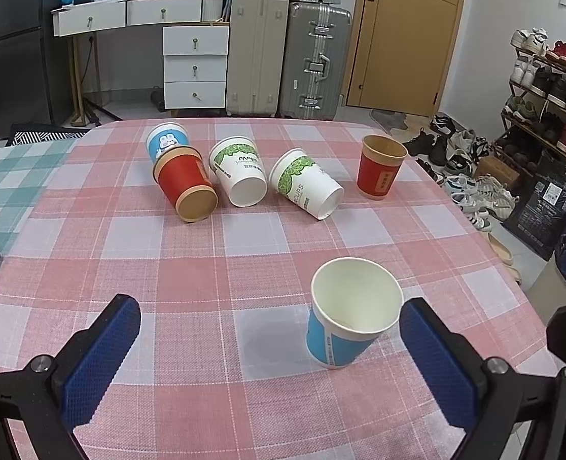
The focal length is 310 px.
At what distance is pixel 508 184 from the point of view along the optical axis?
55.85 inches

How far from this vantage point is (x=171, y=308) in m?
0.300

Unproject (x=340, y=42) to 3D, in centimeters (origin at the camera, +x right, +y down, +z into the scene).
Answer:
(33.6, -105.4, 151.8)

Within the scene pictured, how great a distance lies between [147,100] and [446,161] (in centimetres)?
209.5

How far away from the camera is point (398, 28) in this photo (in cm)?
197.6

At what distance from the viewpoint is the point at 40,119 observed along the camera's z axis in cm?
141.3

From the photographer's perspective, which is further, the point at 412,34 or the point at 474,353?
the point at 412,34

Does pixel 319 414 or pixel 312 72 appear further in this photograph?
pixel 312 72

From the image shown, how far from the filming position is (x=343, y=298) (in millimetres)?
278

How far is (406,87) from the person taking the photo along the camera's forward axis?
92.00 inches

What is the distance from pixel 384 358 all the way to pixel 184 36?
1.698m

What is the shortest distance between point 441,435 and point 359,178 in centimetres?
39.4

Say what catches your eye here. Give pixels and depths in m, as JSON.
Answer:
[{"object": "red cup", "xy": [185, 185], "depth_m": 0.372}, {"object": "pink checked tablecloth", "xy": [197, 275], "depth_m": 0.337}, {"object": "blue bunny cup", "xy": [166, 141], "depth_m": 0.437}, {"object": "blue paper cup", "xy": [349, 312], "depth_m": 0.283}]

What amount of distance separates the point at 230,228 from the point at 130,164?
242 mm

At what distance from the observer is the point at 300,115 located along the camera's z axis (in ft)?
5.858

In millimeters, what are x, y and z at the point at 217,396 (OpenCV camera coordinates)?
(-55, 145, 240)

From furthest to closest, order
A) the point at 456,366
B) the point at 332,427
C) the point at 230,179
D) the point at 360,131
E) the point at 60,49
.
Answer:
the point at 60,49
the point at 360,131
the point at 230,179
the point at 332,427
the point at 456,366

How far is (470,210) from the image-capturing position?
119.2cm
